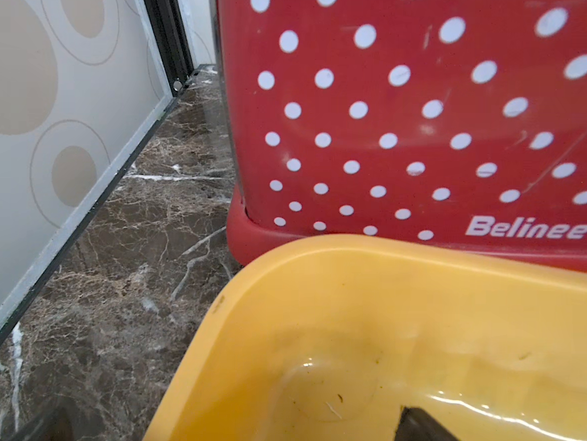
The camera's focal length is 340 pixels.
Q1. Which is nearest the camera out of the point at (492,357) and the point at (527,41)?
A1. The point at (527,41)

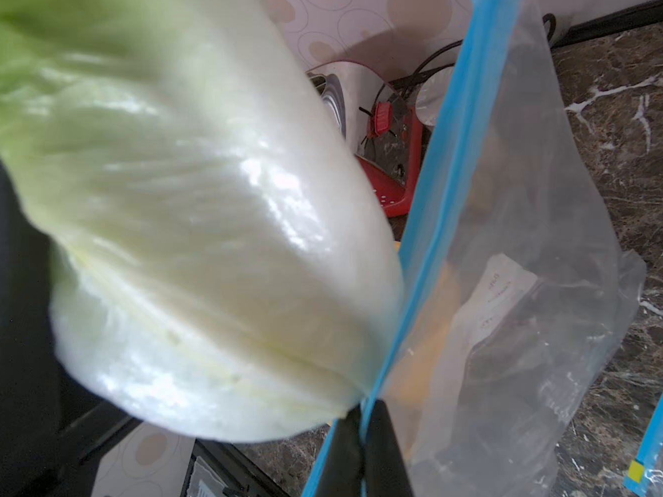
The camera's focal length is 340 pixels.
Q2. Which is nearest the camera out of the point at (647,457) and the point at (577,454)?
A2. The point at (647,457)

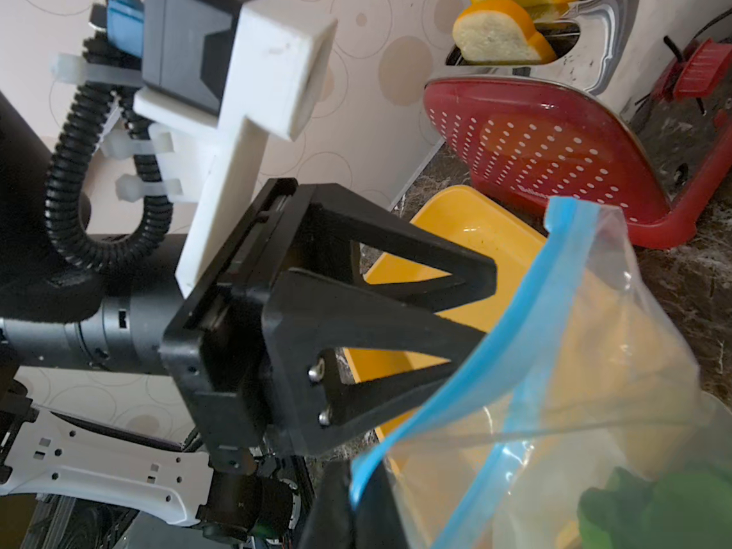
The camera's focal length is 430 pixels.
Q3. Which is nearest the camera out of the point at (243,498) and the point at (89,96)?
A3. The point at (89,96)

